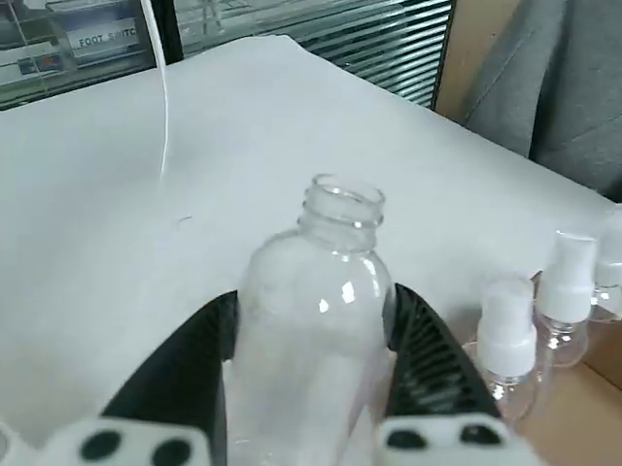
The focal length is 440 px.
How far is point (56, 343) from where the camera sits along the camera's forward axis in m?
0.310

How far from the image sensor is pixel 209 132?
0.506 m

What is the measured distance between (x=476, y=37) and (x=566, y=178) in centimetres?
62.0

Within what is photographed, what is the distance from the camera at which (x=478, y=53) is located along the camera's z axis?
981 mm

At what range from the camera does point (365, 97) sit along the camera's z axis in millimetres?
576

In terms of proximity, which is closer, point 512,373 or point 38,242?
point 512,373

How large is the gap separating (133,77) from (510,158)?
19.57 inches

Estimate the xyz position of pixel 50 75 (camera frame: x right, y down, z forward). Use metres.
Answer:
(-0.381, -0.223, 0.618)

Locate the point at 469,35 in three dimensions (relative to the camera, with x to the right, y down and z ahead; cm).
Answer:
(31.6, -41.9, 93.1)

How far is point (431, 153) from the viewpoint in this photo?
48.9 cm

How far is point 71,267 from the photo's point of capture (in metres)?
0.360

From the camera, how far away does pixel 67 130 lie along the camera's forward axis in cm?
50.8

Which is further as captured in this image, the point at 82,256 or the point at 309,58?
the point at 309,58

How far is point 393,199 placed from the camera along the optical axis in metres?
0.434

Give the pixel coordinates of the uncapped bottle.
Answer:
(311, 292)

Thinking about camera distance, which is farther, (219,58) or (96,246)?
(219,58)

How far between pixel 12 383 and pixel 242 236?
0.647 feet

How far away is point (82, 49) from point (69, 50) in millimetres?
17
